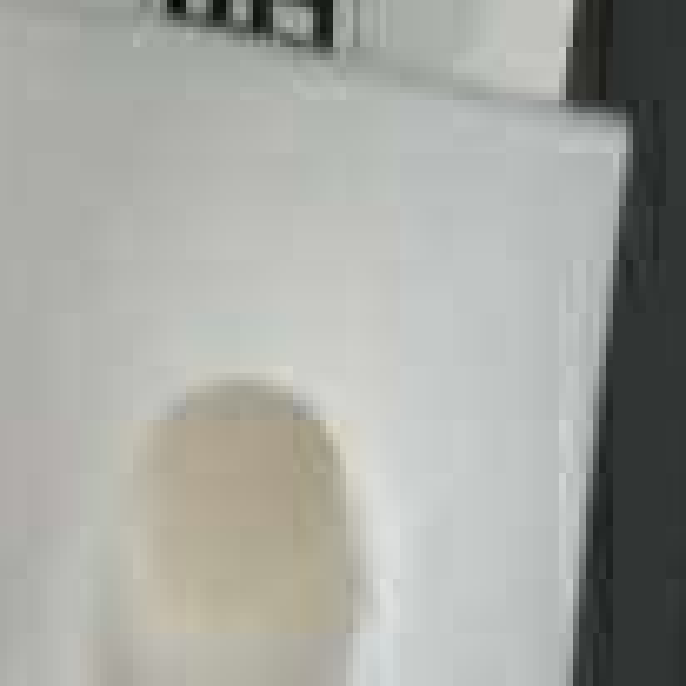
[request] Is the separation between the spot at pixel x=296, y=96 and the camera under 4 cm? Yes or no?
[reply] No
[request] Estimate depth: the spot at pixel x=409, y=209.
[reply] 8.6 cm
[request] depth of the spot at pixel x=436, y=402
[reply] 8.8 cm
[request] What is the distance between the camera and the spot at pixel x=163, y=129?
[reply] 8.2 cm
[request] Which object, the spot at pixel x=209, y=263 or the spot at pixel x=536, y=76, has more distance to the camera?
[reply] The spot at pixel x=536, y=76
